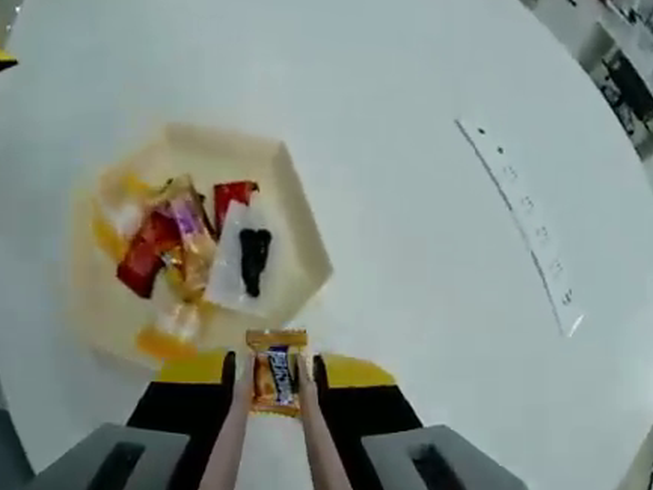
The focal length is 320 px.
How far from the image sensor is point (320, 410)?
81 mm

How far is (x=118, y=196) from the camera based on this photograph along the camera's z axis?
0.222 m

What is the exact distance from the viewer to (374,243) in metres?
0.281

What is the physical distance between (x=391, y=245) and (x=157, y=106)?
0.274m

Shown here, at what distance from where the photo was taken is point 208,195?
0.256 meters

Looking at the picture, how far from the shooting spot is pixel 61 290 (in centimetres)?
21.0

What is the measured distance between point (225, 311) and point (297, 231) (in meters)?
0.085

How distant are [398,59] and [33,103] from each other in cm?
48.8

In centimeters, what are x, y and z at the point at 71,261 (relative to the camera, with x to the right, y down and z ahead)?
(-22.4, 2.1, 21.9)

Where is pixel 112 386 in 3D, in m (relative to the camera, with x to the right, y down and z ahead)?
(-0.168, 0.123, 0.201)

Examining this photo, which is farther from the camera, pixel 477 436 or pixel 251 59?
pixel 251 59

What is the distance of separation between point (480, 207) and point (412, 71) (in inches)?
7.59

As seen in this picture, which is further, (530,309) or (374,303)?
(530,309)

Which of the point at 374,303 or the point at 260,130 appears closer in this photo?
the point at 374,303

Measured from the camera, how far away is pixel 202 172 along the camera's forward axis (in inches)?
10.27

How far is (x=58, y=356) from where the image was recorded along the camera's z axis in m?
0.194

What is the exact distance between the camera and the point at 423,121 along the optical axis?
0.336 m

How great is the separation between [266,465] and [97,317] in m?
0.186

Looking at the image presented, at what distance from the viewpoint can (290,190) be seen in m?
0.255

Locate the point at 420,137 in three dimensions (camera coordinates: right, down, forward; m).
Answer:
(0.105, -0.114, 0.327)

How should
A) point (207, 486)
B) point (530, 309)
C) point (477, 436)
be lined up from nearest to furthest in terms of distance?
1. point (207, 486)
2. point (477, 436)
3. point (530, 309)

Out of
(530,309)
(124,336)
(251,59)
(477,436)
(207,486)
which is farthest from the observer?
(251,59)

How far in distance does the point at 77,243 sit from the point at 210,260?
139mm
